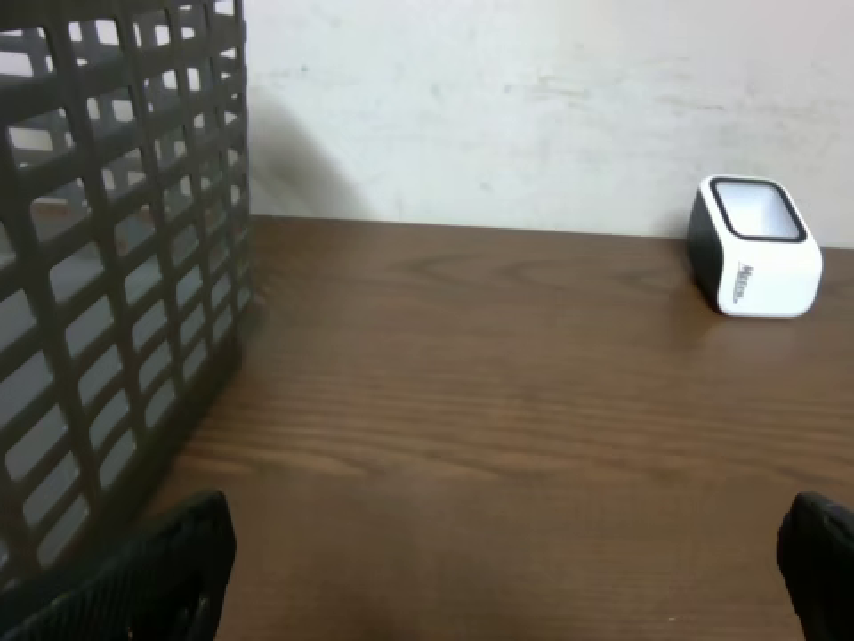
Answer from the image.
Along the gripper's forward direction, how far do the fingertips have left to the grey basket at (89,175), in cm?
About 12.8 centimetres.
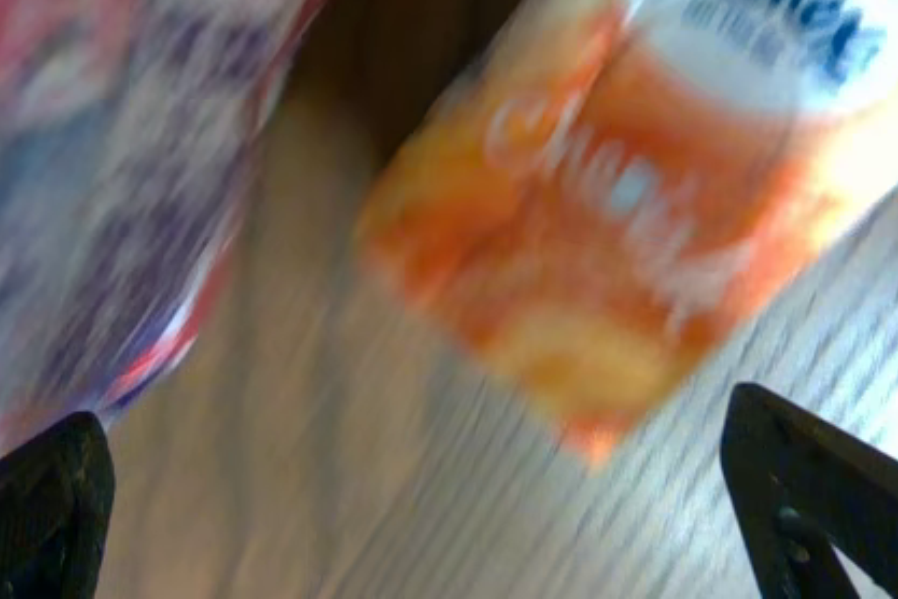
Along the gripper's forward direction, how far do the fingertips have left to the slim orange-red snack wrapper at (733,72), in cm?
About 1.3 centimetres.
